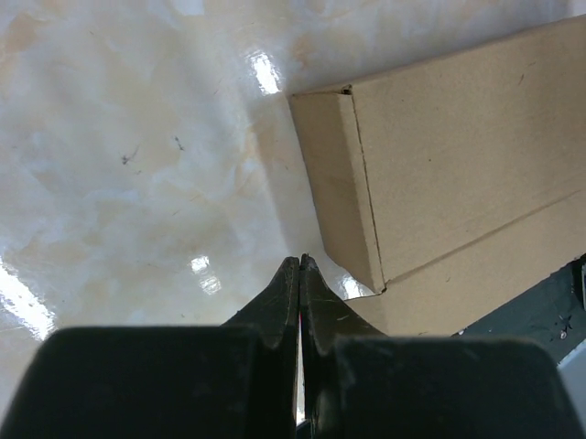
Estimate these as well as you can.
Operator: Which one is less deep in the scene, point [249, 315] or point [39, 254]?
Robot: point [249, 315]
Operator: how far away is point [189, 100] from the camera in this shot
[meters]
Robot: 0.158 m
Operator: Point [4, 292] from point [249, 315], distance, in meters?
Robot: 0.128 m
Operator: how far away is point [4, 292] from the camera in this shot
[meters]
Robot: 0.149 m
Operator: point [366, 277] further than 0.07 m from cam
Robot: yep
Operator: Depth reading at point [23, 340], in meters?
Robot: 0.156 m
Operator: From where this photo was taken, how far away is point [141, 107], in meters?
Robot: 0.151 m
